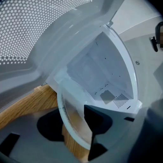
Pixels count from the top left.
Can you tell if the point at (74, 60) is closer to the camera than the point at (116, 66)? No
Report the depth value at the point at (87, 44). It's about 0.103 metres away.
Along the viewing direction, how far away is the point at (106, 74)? Approximately 0.323 metres.
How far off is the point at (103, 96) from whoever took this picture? It's roughly 0.300 metres from the lens.
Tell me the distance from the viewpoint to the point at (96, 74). 0.349 metres.
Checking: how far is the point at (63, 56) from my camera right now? 0.082 metres, roughly.
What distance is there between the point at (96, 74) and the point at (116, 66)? Roughly 0.164 metres in a straight line.
